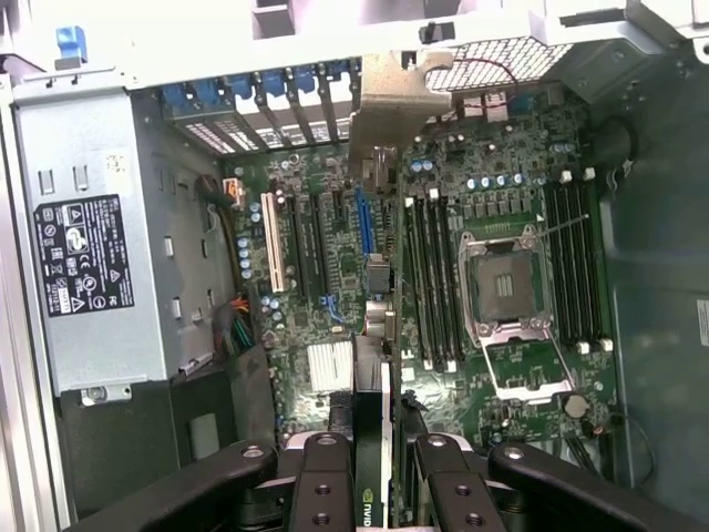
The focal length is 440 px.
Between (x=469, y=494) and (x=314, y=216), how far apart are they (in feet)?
1.04

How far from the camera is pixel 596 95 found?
318 millimetres

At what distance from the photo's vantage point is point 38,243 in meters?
0.24

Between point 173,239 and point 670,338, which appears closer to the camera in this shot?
point 173,239

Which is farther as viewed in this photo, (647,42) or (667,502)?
(667,502)

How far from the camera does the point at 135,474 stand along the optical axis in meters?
0.25

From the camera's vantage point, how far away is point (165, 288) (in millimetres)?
259

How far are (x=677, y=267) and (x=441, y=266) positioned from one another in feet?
0.56

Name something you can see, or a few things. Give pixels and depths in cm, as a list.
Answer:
- square steel processor socket (504, 289): 38.3 cm

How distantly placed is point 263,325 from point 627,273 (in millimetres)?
311

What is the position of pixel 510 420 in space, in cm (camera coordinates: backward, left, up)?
(-38.6, -13.9, -13.3)

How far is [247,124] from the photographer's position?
310 mm

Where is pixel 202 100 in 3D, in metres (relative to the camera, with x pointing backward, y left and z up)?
(-0.270, 0.095, 0.107)

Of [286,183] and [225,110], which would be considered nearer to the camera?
[225,110]

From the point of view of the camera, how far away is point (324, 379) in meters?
0.38

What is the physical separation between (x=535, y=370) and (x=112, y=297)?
339 mm

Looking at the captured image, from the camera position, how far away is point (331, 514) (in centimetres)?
7.8

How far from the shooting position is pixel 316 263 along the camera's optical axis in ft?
1.26
